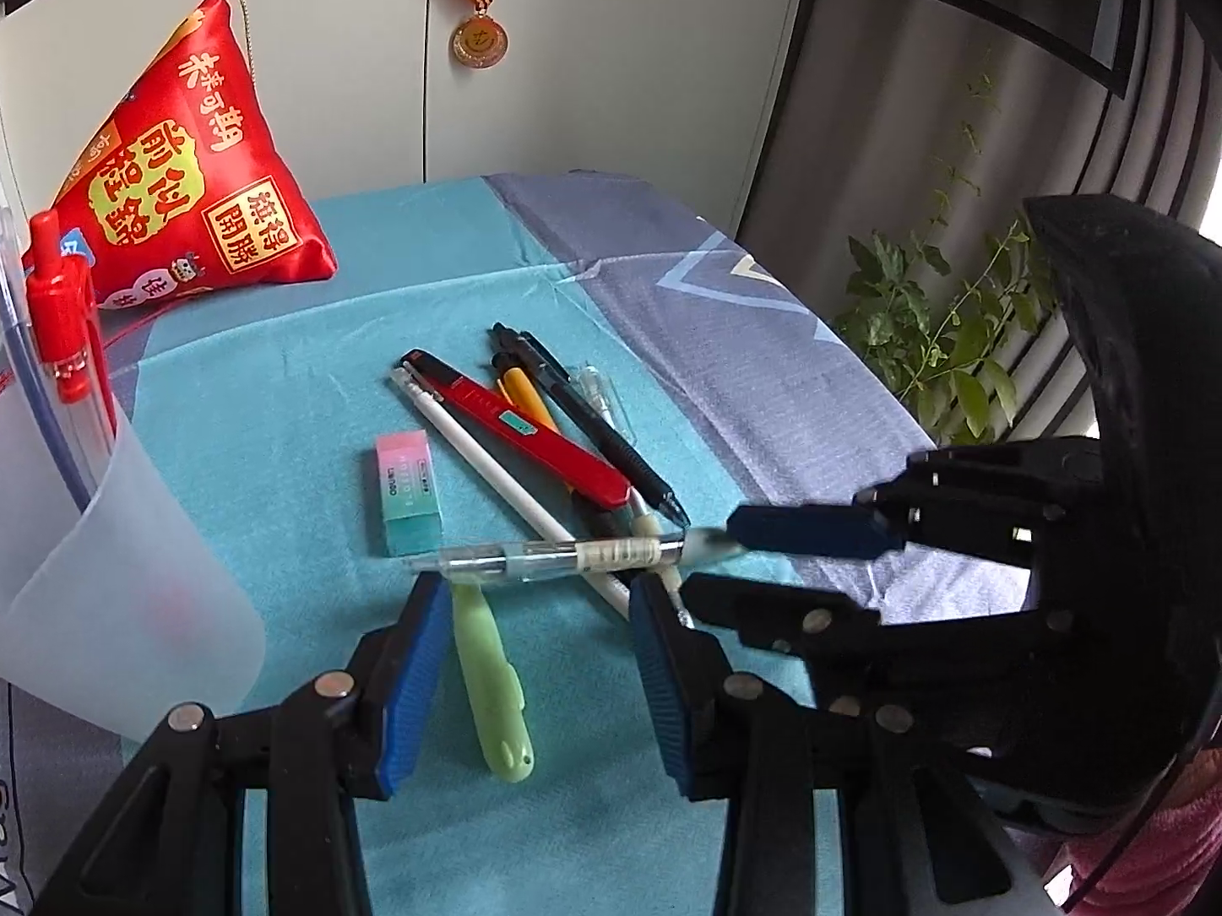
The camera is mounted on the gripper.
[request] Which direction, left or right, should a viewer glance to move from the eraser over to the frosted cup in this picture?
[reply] left
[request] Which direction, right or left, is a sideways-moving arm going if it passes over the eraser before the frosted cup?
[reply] left
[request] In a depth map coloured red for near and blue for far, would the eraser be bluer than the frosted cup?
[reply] yes
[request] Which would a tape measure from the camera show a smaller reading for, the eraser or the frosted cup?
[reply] the frosted cup
